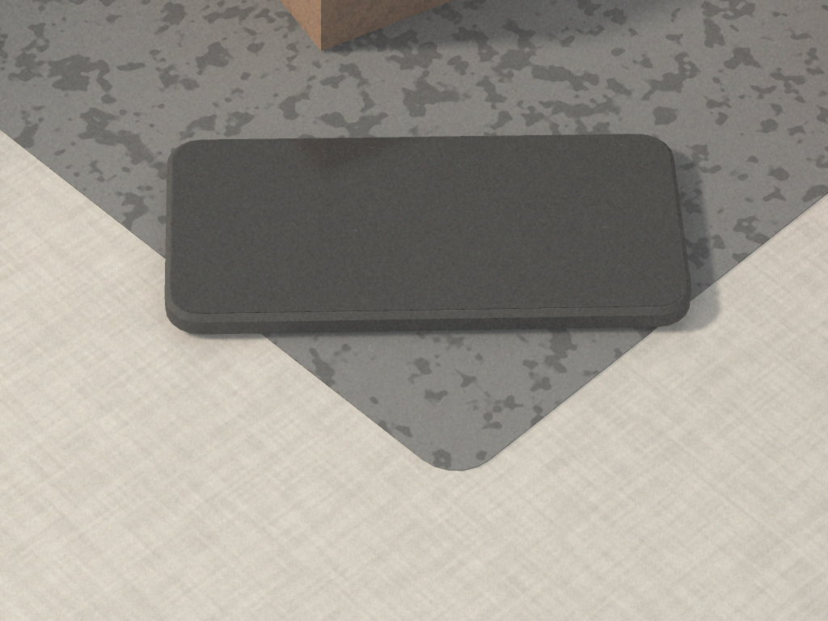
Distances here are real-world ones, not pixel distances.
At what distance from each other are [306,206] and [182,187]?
3.7 cm

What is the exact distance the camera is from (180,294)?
2.834 ft

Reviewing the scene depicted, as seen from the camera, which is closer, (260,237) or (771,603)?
(771,603)

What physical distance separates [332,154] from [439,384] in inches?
3.42

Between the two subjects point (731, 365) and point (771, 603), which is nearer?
point (771, 603)

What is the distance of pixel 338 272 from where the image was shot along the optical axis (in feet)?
2.857

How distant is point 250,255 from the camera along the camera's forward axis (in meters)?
0.874

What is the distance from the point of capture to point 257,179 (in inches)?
35.21

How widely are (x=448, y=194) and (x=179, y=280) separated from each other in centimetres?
8.4

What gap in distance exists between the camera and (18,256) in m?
0.884

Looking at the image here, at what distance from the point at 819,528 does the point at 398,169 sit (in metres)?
0.168

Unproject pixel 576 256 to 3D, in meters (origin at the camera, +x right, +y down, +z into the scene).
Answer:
(0.046, -0.015, 0.877)

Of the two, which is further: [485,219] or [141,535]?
[485,219]

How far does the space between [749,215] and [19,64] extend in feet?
0.742

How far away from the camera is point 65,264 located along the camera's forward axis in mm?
882

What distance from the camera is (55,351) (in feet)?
2.823

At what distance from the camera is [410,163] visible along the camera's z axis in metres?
0.900

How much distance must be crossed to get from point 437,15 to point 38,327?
0.567ft

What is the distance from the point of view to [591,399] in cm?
85.3

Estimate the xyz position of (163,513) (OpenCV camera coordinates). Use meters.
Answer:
(-0.067, 0.054, 0.823)

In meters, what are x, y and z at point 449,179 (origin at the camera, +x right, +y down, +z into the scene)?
(0.010, -0.038, 0.896)
